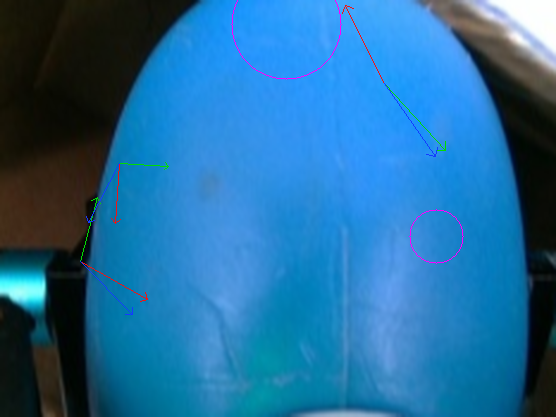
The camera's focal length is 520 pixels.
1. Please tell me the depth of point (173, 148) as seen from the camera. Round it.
7 cm
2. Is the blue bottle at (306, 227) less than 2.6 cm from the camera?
No
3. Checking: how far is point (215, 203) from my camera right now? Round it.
6 cm
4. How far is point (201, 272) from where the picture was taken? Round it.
6 cm
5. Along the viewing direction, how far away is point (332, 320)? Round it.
6 cm
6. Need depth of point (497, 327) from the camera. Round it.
7 cm
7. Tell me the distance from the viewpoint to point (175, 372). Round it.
6 cm
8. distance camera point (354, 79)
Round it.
7 cm
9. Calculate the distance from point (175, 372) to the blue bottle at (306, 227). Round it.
2 cm
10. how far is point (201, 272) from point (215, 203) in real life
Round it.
1 cm
